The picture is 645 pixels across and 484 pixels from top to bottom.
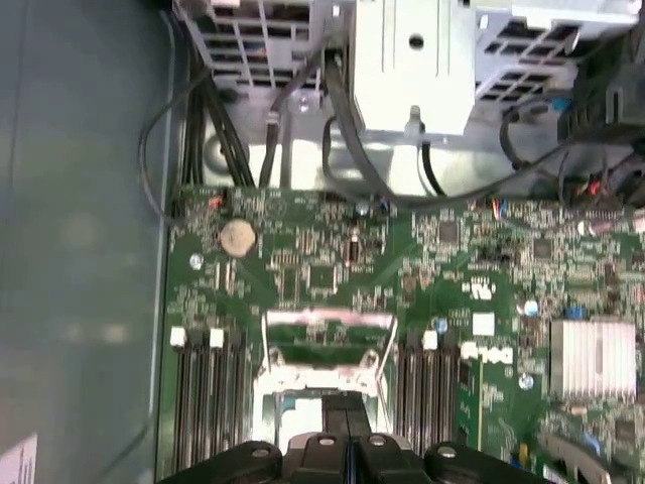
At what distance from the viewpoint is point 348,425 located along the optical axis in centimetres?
12.7

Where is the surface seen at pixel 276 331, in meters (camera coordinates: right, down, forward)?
(-0.025, 0.048, 0.228)

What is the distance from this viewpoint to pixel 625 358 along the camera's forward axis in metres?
0.23

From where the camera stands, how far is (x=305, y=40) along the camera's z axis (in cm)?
18.9

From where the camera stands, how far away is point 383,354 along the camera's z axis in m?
0.23

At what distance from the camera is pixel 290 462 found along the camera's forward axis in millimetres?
98

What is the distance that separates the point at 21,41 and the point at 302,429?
0.20 m

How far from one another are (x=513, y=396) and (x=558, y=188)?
12.6cm

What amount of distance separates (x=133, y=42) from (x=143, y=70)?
0.58 inches

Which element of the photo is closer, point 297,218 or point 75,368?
point 75,368

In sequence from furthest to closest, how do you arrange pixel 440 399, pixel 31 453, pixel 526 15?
pixel 440 399 → pixel 526 15 → pixel 31 453

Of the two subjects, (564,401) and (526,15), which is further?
(564,401)

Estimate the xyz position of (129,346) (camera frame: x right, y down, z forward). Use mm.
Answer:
(-90, 47, 187)

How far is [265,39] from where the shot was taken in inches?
7.48

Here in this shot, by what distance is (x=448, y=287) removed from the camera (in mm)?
235

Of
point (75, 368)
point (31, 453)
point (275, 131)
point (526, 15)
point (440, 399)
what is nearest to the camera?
point (31, 453)

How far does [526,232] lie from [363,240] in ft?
0.32

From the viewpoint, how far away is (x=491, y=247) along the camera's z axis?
0.24 m

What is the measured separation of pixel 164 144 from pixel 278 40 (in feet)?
0.27

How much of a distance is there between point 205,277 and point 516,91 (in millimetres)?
211

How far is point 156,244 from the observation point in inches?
8.51

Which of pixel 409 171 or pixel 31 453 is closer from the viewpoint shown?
pixel 31 453

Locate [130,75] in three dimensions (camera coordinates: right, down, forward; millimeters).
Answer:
(-83, -75, 173)
